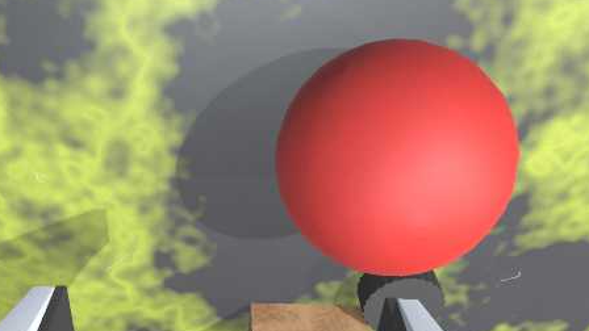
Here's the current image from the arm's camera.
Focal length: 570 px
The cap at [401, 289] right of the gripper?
Yep

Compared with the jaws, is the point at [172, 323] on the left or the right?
Left

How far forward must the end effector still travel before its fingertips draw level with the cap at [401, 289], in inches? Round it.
4 in

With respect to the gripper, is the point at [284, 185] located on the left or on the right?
Right

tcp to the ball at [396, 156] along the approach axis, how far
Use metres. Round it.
0.04 m

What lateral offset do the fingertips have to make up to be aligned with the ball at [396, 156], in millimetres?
Right by 39 mm

